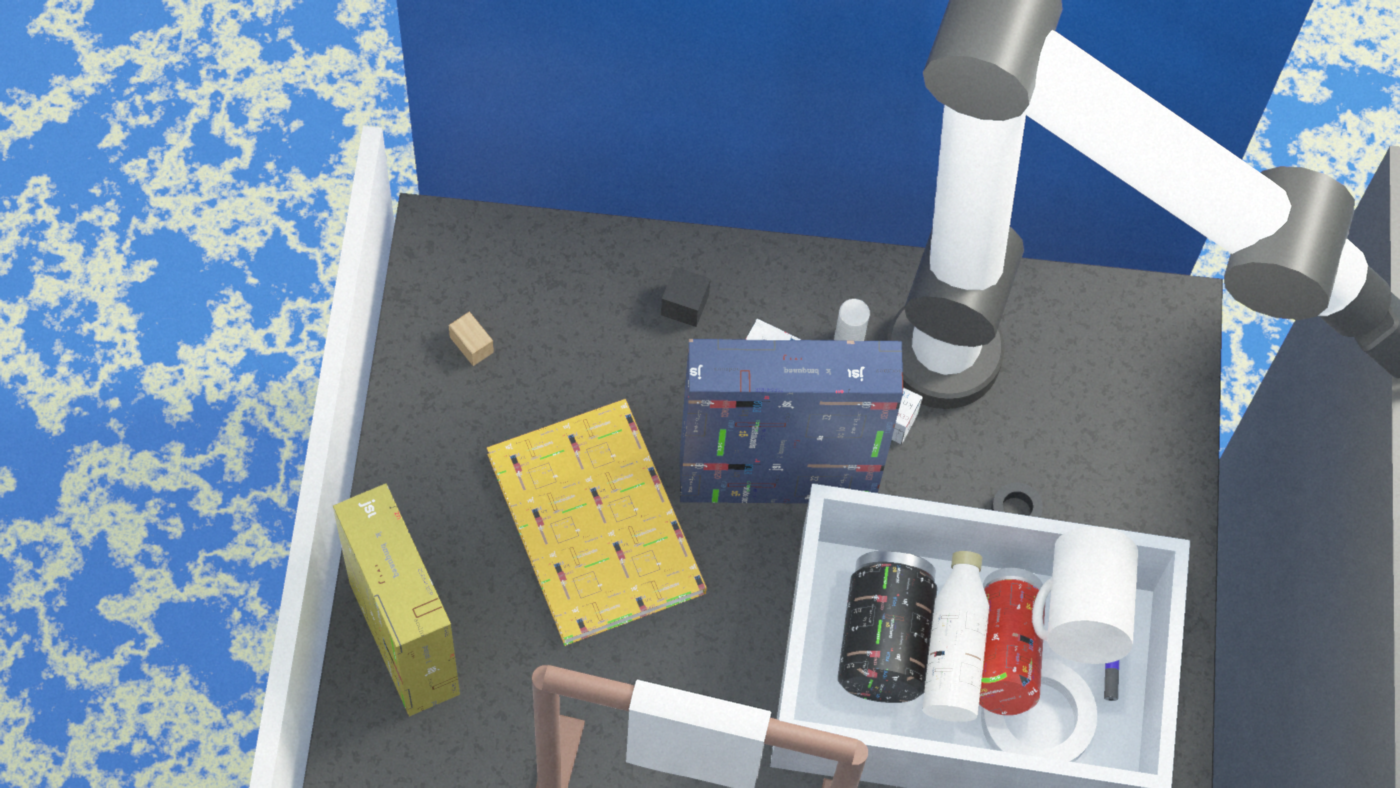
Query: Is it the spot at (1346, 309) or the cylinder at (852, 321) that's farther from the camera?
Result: The cylinder at (852, 321).
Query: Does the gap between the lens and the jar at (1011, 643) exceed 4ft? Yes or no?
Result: Yes.
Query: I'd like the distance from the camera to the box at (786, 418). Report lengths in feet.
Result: 8.7ft.
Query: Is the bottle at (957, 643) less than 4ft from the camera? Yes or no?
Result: No.
